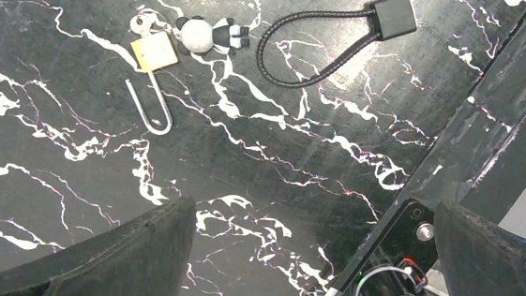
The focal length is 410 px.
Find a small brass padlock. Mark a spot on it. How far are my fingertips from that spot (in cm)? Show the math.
Where the fingertips would meet: pixel (312, 206), depth ~ 14.9 cm
Small brass padlock: pixel (155, 52), depth ~ 32.4 cm
Forward = object depth - fingertip depth = 32.4 - 14.9 = 17.5 cm
Right of the fingertips ~ -12.9 cm
Down from the fingertips ~ -10.2 cm
Distance = sqrt(forward**2 + right**2 + down**2) = sqrt(17.5**2 + (-12.9)**2 + (-10.2)**2) = 24.0 cm
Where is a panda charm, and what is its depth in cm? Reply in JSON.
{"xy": [205, 35], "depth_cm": 32.3}
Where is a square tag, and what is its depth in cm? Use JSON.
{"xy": [394, 16], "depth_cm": 33.9}
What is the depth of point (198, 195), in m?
0.38
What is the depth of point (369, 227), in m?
0.42
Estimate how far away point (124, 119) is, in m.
0.35
